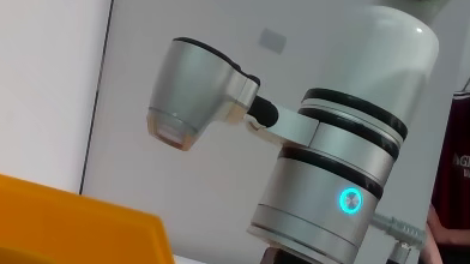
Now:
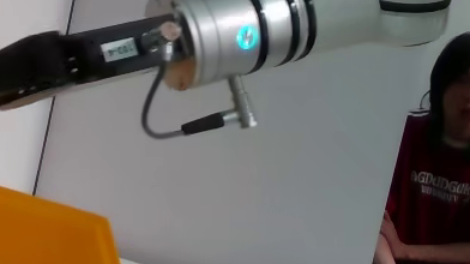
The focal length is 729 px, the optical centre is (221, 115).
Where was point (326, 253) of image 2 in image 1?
[373, 244]
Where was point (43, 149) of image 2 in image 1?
[88, 148]
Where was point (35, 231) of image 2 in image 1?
[90, 231]
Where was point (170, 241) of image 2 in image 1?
[217, 235]
